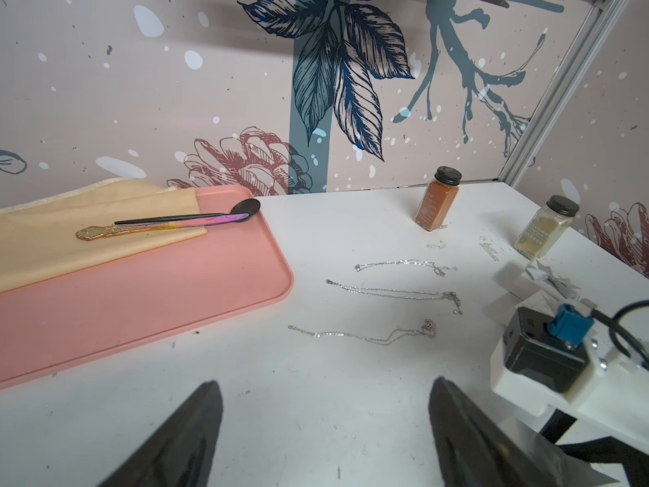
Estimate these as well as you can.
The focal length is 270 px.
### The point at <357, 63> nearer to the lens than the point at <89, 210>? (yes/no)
No

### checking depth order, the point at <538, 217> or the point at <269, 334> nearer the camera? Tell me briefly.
Looks like the point at <269, 334>.

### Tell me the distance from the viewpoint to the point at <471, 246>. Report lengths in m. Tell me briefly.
Somewhere near 0.506 m.

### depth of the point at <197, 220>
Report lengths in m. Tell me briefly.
That's 0.424 m.

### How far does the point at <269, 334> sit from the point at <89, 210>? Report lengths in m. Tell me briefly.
0.324 m

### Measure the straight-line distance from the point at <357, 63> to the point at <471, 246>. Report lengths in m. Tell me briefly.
Roughly 0.374 m in a straight line.

